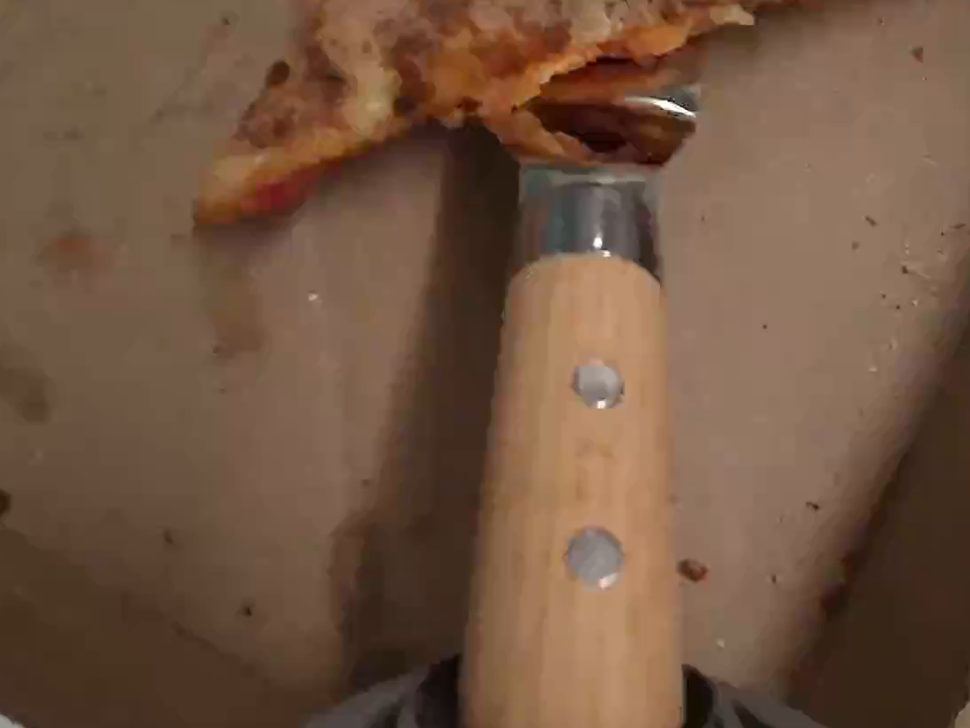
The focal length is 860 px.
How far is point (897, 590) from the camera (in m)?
0.146
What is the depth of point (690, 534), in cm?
15.9
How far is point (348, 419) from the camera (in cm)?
15.5
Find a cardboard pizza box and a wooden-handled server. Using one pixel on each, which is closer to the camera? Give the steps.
Cardboard pizza box: at (144, 476), depth ≈ 15.0 cm
Wooden-handled server: at (570, 647), depth ≈ 10.3 cm
Compare the depths: 10.3 < 15.0
Answer: wooden-handled server
